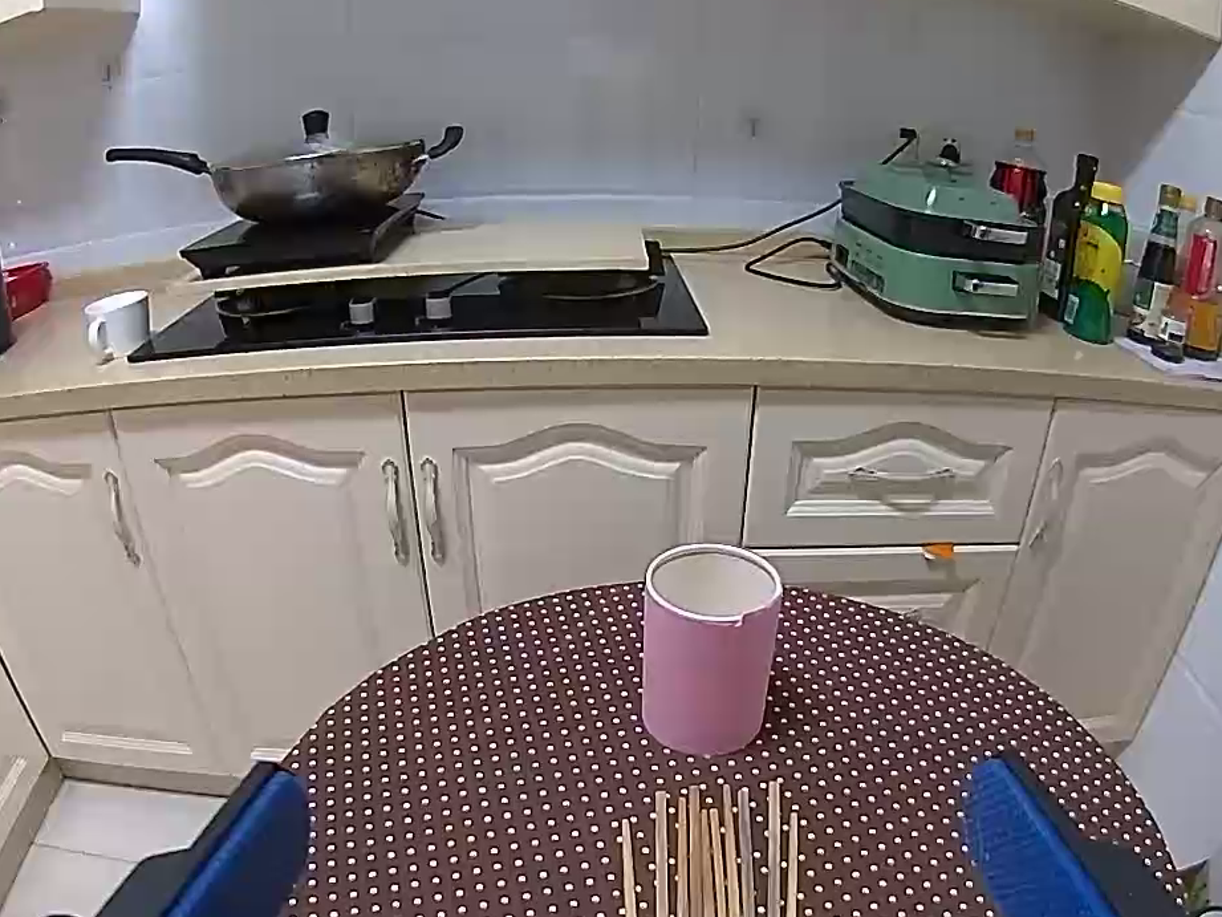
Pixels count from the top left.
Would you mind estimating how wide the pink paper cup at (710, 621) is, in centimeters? 7.7 centimeters
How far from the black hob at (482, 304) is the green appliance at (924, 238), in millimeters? 593 millimeters
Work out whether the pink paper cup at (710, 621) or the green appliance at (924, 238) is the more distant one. the green appliance
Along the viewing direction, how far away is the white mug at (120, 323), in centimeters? 90.6 centimeters
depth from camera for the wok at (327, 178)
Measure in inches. 37.3 inches
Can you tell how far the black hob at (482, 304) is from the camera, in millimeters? 1043 millimeters
